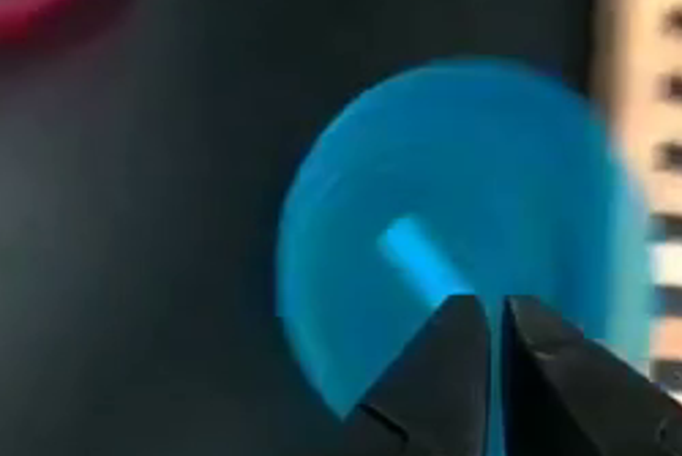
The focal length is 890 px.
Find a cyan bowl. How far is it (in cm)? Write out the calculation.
Pixel: (459, 252)
Opposite edges: (302, 374), (618, 153)
Size in pixels = sqrt((618 - 302)^2 + (374 - 153)^2) = 386 px
Real size: about 12.4 cm
Depth = focal length * real size / size in pixels = 890 * 12.4 / 386 = 28.6 cm
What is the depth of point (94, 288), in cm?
25.3
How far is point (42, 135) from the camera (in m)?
0.26
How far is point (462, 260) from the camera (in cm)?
29.1
